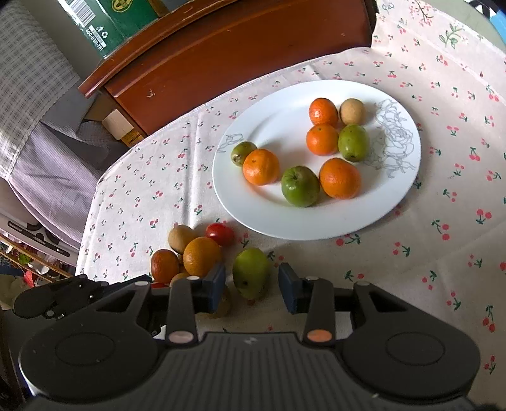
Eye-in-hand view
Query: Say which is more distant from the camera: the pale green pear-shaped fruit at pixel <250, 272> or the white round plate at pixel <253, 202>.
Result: the white round plate
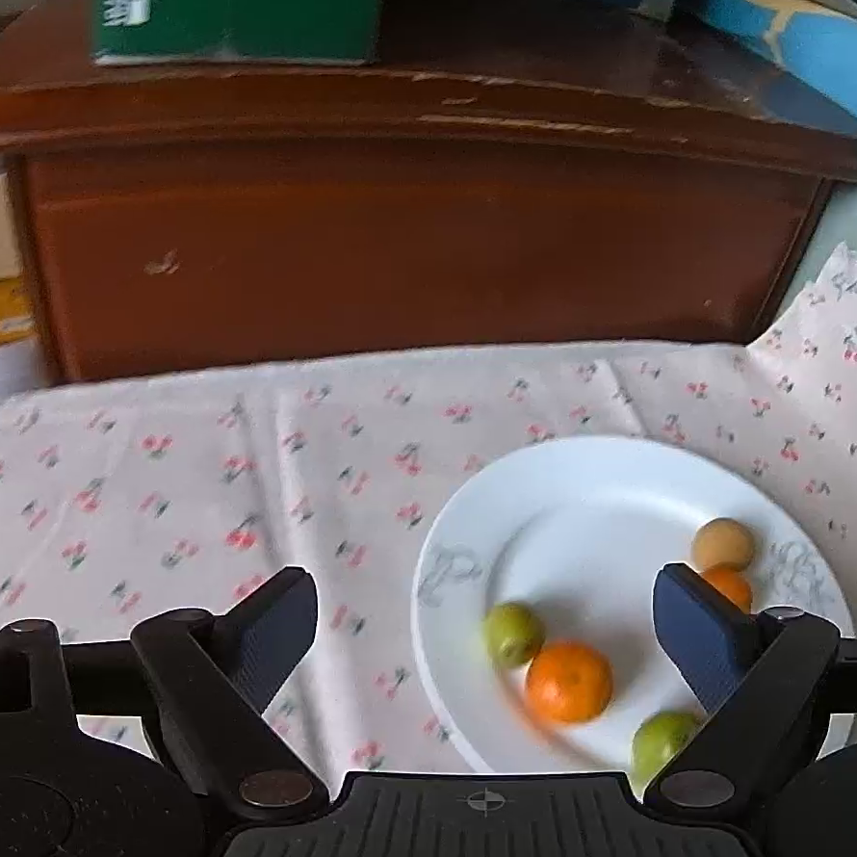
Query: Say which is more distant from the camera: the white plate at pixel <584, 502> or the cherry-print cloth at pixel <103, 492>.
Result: the white plate
